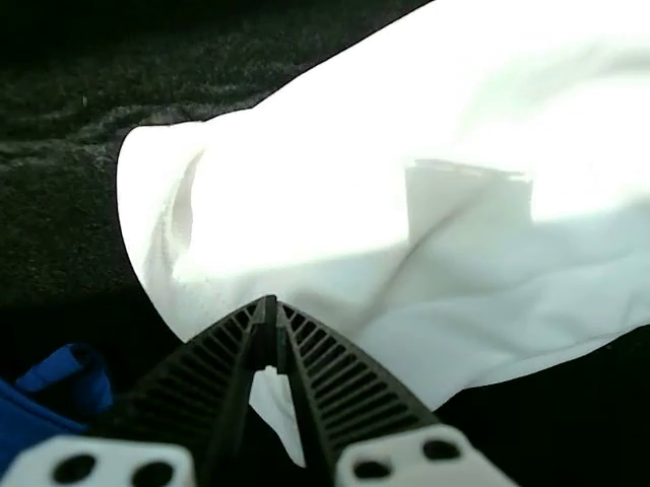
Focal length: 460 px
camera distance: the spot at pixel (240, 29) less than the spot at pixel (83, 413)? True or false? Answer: true
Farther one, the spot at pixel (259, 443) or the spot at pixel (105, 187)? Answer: The spot at pixel (259, 443) is deeper.
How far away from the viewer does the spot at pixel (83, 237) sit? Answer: It's 0.159 m away.
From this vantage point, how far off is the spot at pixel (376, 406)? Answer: Roughly 0.089 m from the viewpoint.
